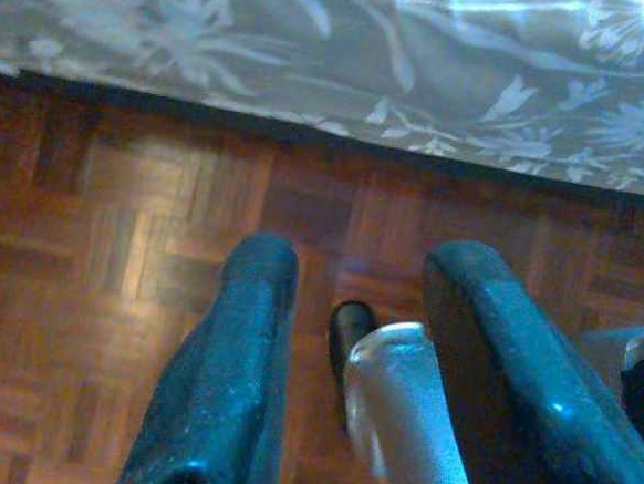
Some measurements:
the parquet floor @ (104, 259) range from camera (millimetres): 653
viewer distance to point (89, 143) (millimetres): 639
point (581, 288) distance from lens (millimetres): 674
